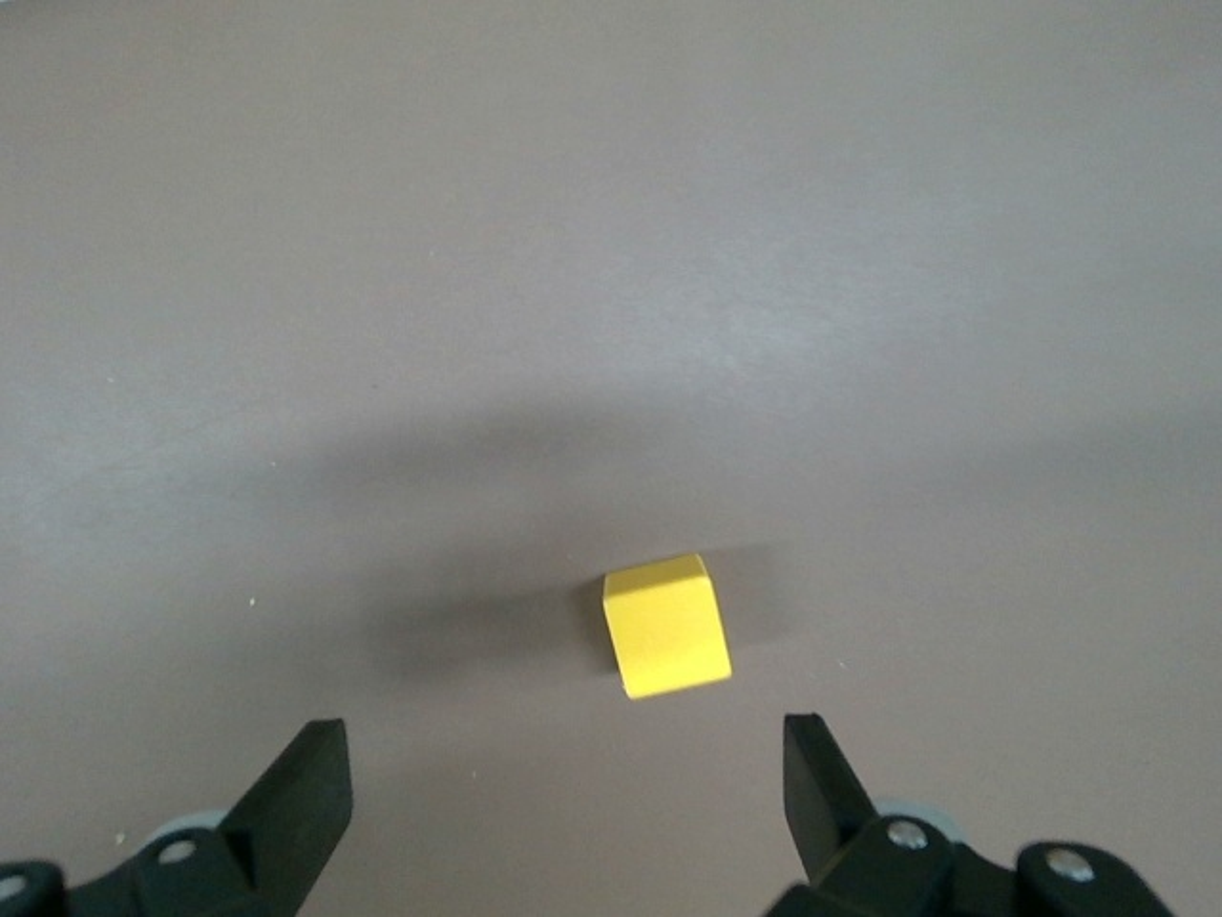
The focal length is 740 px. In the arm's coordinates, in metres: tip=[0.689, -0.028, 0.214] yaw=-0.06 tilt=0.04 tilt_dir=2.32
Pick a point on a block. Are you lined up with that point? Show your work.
Block: pixel (667, 623)
Going straight down, the gripper lands at: (604, 540)
Offset right in the picture ~ 0.030 m
Offset up in the picture ~ -0.031 m
Picture right, in the arm's axes = (cos(yaw), sin(yaw)) = (cos(-0.06), sin(-0.06)) = (0.998, -0.060)
Picture up, in the arm's axes = (-sin(yaw), cos(yaw)) = (0.060, 0.998)
Move = offset right * picture right + offset up * picture up = 0.030 * (0.998, -0.060) + (-0.031) * (0.060, 0.998) = (0.028, -0.033) m
Target = tip + move = (0.689, -0.028) + (0.028, -0.033) = (0.717, -0.061) m
Length of the move = sqrt(0.028**2 + (-0.033)**2) = 0.043 m
Lined up (within 0.02 m)? 0.043 >= 0.02, so no
